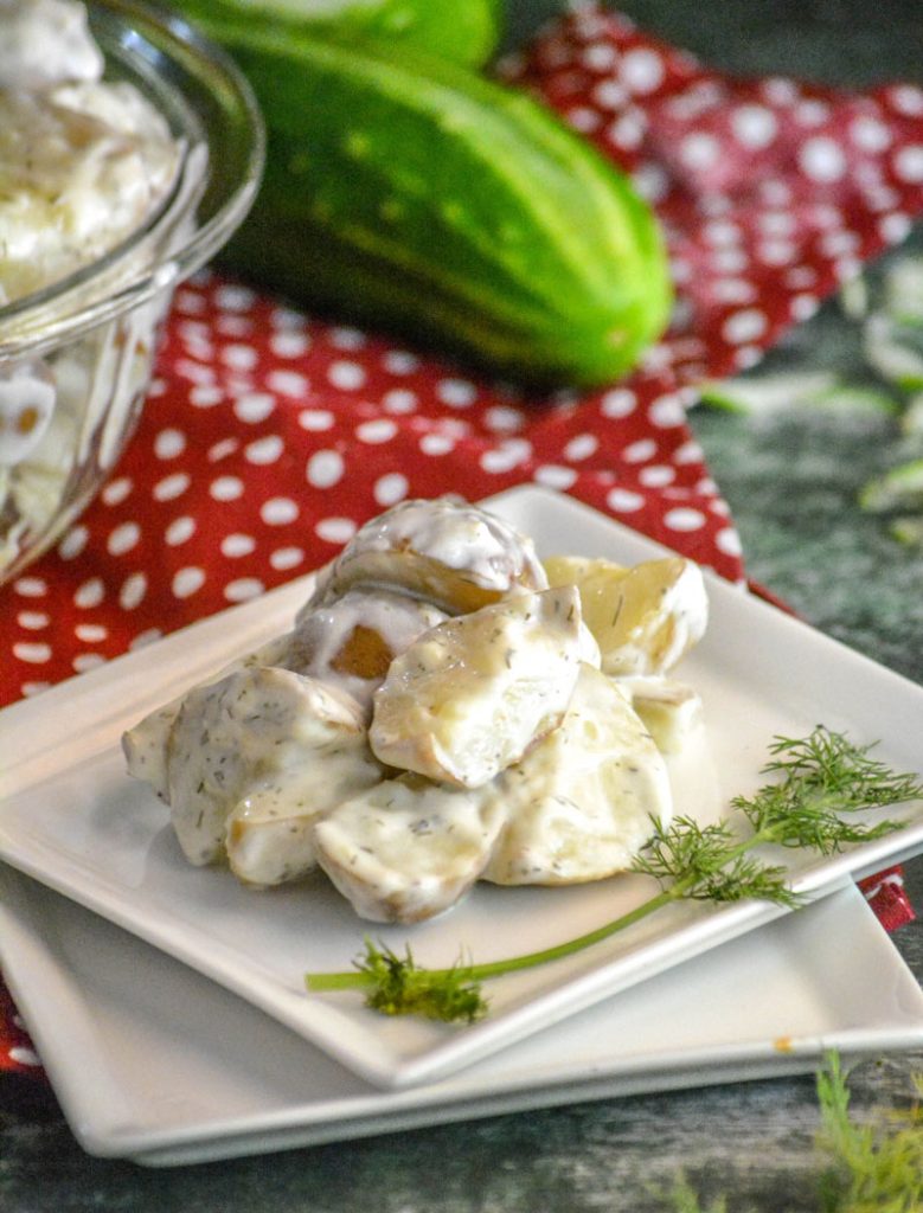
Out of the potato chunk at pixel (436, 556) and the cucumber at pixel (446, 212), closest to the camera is the potato chunk.
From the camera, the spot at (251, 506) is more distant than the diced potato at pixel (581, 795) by one hundred sixty millimetres.
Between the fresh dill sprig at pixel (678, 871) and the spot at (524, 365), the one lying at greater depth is the spot at (524, 365).
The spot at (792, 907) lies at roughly four hundred forty-nine millimetres from the camera.
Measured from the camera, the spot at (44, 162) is five hundred twenty-five millimetres away.
